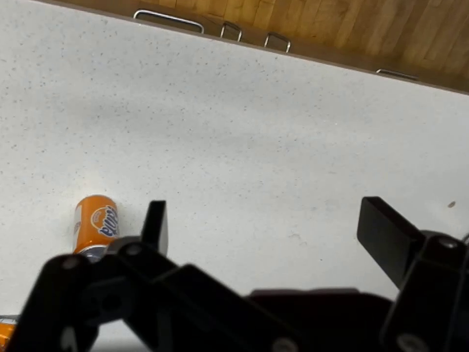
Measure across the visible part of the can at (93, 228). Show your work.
Real size ≈ 5.4 cm
Edges: (73, 228), (117, 229)
Size in pixels = √((117 - 73)² + (229 - 228)²) = 44 px
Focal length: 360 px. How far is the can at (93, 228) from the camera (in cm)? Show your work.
Distance from the camera = focal length × real size / size in pixels = 360 × 5.4 / 44 = 44.2 cm
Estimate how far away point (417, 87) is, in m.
0.530
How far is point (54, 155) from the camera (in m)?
0.448
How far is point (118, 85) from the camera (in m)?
0.423
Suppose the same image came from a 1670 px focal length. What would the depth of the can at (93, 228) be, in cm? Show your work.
Distance from the camera = focal length × real size / size in pixels = 1670 × 5.4 / 44 = 205.0 cm
